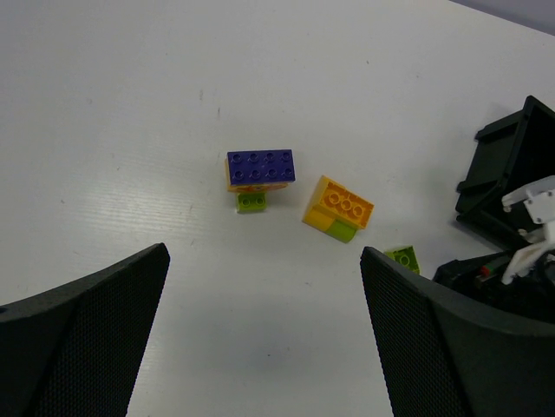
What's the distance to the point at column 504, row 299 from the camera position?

~27 centimetres

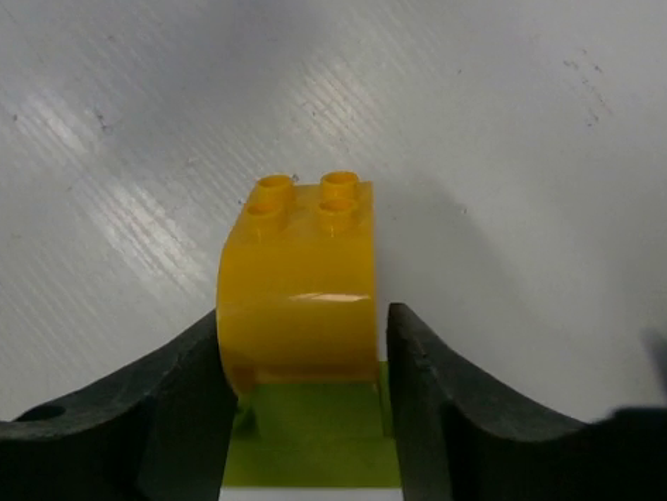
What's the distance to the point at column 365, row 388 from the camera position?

~13 centimetres

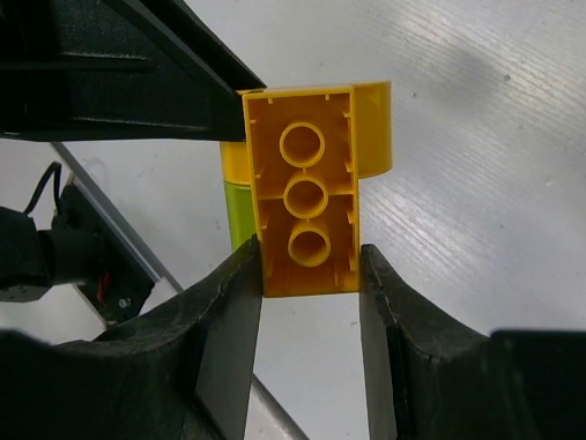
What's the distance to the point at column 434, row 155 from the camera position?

~31 centimetres

